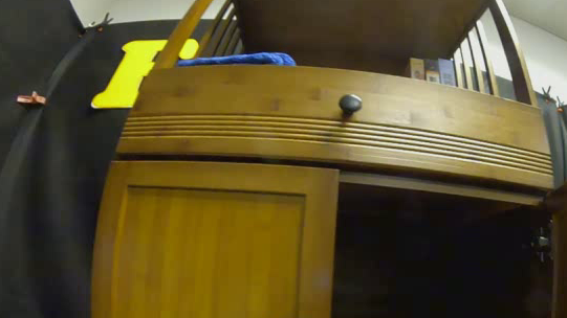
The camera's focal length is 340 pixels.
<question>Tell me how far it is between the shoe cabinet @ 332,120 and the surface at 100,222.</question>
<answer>approx. 305 millimetres</answer>
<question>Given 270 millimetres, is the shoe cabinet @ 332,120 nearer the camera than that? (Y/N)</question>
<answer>N</answer>
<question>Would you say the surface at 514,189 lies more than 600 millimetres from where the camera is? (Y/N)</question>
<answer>N</answer>
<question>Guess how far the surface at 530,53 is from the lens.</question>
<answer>approx. 1565 millimetres</answer>
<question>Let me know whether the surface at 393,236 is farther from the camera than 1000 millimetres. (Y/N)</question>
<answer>N</answer>
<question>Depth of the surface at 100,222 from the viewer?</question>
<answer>approx. 353 millimetres</answer>
